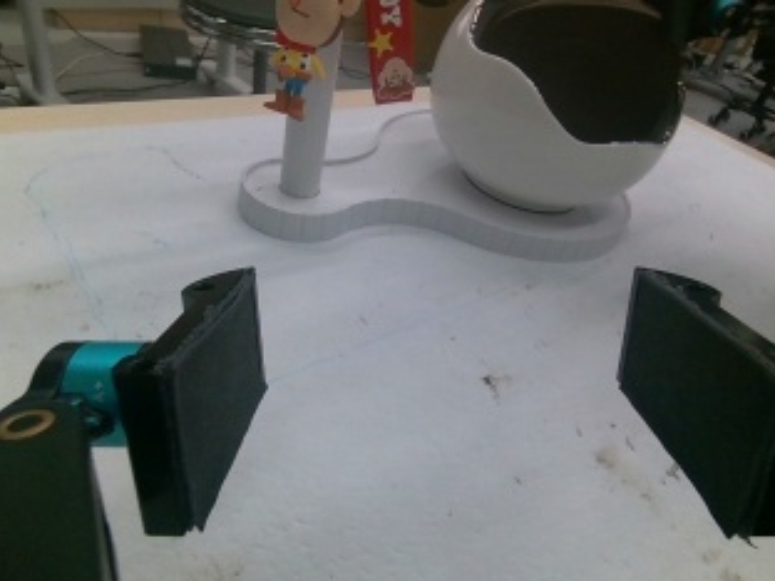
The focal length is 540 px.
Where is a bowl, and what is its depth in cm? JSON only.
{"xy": [540, 160], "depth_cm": 26.6}
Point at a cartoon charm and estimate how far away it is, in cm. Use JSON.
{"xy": [296, 58], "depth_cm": 19.5}
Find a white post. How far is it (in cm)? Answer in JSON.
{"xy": [306, 150], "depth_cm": 25.3}
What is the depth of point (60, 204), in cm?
24.1
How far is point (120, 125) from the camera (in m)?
0.31
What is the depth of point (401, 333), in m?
0.23
